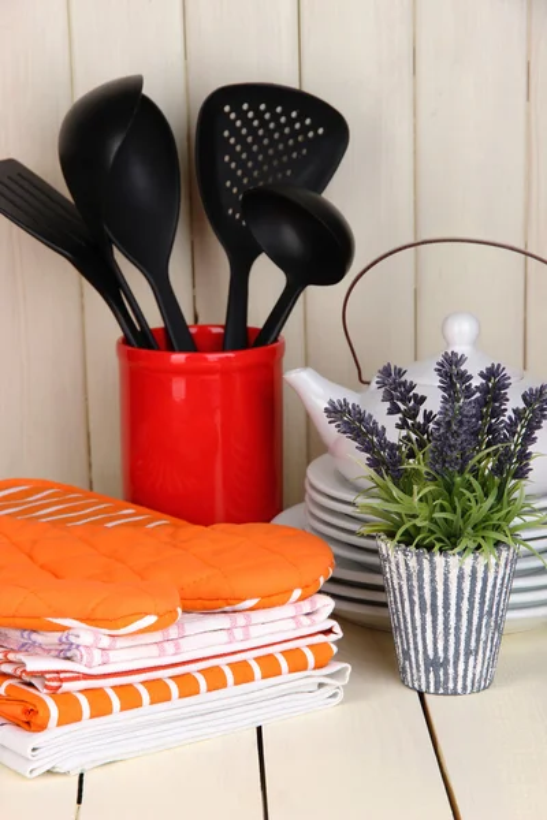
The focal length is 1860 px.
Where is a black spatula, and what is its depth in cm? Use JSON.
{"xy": [253, 160], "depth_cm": 149.4}
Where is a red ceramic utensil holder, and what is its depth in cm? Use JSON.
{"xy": [203, 429], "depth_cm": 144.2}
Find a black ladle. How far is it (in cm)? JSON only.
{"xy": [95, 163], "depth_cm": 140.4}
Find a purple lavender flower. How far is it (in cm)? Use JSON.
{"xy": [454, 417], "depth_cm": 119.5}
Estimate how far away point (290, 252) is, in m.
1.43
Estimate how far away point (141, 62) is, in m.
1.54
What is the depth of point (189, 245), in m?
1.56
